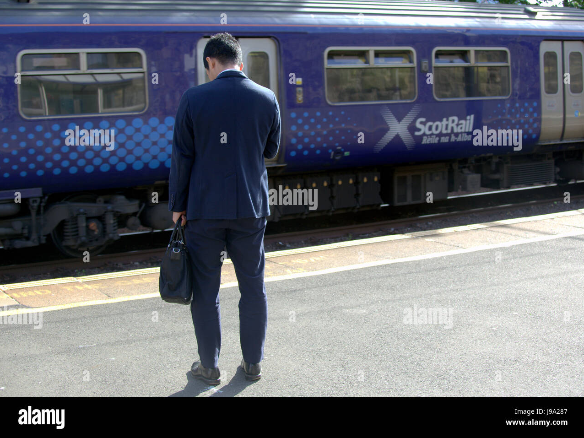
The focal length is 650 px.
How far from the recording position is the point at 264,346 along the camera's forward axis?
446cm

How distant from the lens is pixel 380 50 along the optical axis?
9311mm

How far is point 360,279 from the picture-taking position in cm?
615

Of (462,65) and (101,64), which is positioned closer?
(101,64)

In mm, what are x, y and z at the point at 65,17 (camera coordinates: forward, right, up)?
(7430, -2598, 2317)

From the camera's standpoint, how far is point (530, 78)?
10729mm

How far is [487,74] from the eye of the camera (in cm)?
1033

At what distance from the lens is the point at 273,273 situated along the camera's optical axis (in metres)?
6.45

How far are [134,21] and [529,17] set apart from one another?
22.4 feet

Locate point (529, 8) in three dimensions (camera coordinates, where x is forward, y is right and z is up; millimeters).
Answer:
(11268, 4135, 3669)

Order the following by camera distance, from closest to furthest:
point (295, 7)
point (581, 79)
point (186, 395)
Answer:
1. point (186, 395)
2. point (295, 7)
3. point (581, 79)

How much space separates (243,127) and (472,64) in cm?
740

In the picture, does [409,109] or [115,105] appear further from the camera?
[409,109]

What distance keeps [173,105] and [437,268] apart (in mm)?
3805

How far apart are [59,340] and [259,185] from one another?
2.04 metres

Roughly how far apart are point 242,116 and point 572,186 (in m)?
11.4

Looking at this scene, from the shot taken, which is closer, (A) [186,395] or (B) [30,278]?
(A) [186,395]

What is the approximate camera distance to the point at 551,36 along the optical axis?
1099 centimetres

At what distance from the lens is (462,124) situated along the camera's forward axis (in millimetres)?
10145

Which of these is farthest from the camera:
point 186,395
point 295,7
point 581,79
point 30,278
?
point 581,79

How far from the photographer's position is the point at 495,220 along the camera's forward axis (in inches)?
390

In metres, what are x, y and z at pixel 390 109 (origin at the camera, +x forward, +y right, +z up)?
(9.47, 1.44, 1.61)
